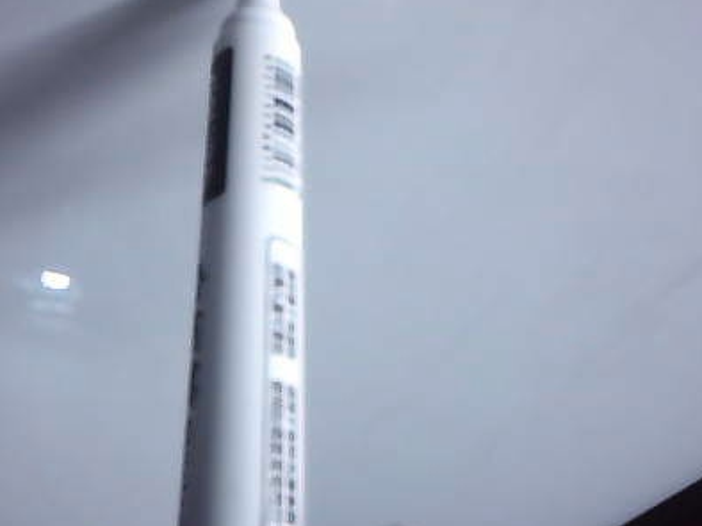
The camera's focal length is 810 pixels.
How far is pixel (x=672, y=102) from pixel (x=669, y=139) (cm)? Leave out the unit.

1.0

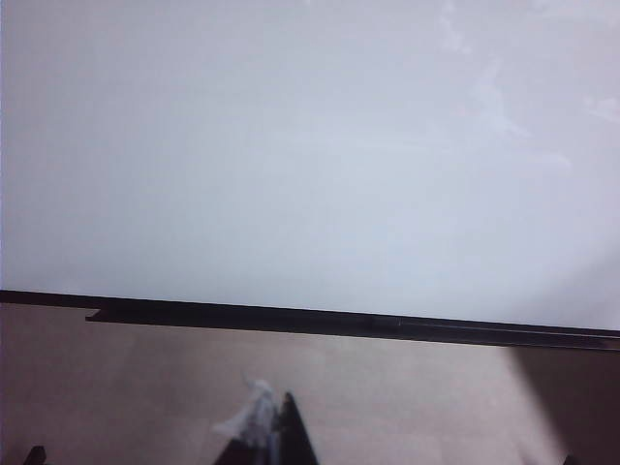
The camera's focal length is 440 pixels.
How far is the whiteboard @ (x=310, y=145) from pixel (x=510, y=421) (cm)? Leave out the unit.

121.3

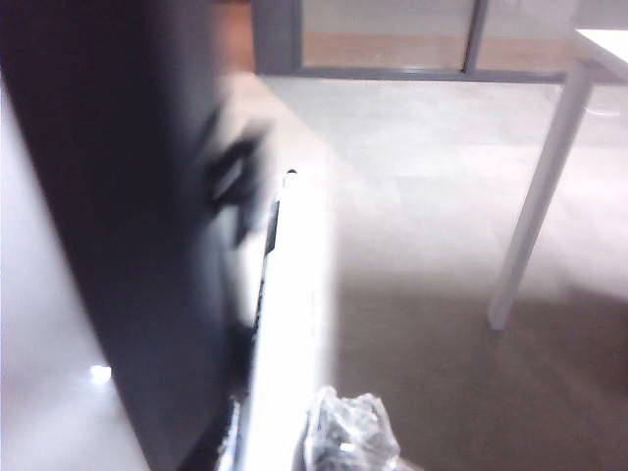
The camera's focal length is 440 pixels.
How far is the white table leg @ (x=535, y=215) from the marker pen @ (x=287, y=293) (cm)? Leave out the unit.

100.1

